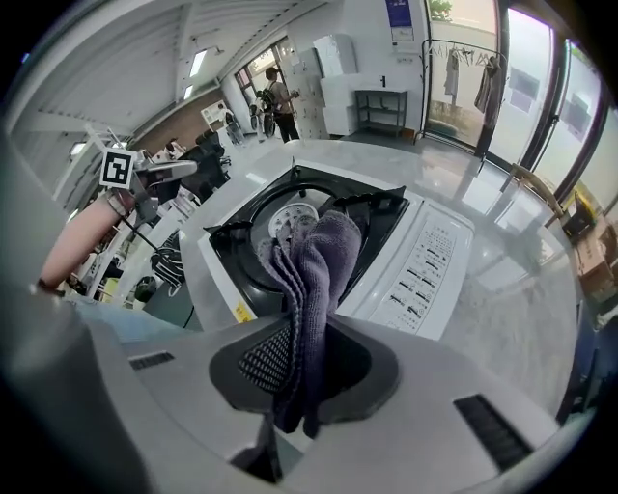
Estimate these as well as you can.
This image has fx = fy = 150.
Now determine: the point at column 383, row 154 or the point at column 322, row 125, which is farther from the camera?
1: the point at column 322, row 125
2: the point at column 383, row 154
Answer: 1
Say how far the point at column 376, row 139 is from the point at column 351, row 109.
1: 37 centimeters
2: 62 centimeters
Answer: 2
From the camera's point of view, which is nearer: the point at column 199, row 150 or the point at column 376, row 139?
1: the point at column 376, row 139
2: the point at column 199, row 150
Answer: 2
